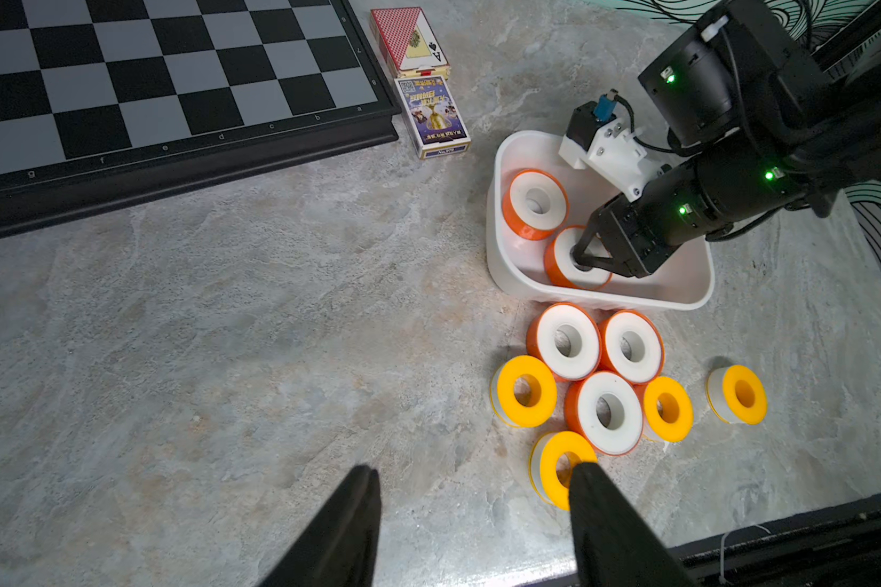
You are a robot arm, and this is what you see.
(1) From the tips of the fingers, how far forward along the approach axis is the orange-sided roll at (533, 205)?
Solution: About 324 mm
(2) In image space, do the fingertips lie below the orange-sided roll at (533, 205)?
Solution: Yes
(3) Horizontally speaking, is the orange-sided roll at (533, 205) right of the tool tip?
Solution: Yes
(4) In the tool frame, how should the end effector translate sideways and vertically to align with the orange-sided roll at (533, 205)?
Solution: 64 mm right / 30 mm down
